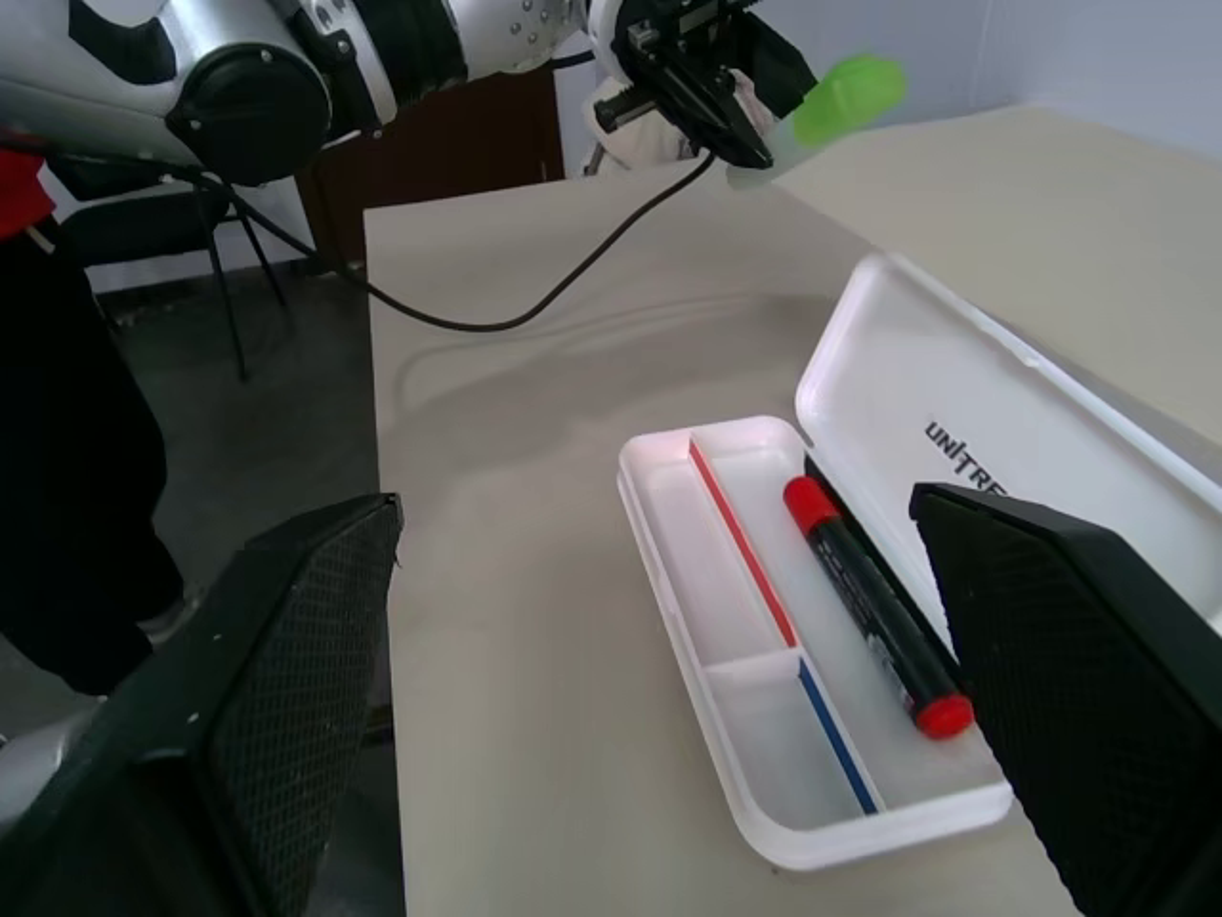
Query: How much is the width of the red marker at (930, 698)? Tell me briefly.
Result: My estimate is 16 mm.
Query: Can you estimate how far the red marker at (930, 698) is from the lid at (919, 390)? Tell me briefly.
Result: Straight line: 117 mm.
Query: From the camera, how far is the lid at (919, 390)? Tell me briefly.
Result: I'd estimate 290 mm.
